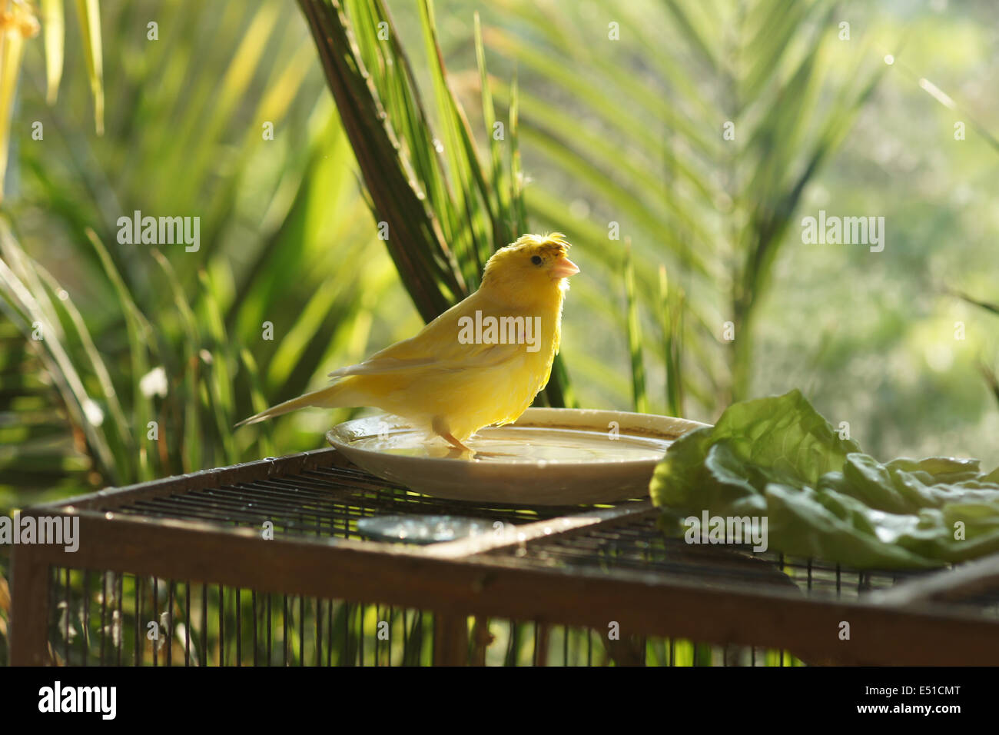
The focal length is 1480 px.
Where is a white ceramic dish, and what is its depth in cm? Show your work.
Location: (522, 456)
Edges: (333, 444), (701, 426)
Apparent size = √((701 − 333)² + (444 − 426)²) = 368 px
Actual size ≈ 14.5 cm
Depth = focal length × actual size ÷ apparent size = 1480 × 14.5 ÷ 368 = 58.3 cm
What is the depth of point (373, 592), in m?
0.478
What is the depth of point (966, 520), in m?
0.511
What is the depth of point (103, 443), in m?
0.838
